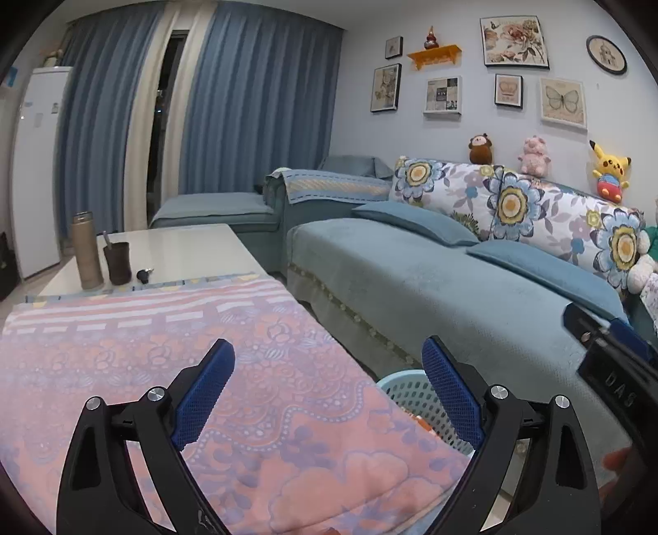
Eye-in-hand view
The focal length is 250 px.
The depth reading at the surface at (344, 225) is 112.7 centimetres.
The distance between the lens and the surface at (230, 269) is 64.1 centimetres.
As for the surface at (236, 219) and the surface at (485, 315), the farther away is the surface at (236, 219).
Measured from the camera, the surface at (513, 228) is 84.3 centimetres away.
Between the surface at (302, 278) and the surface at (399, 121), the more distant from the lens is the surface at (399, 121).
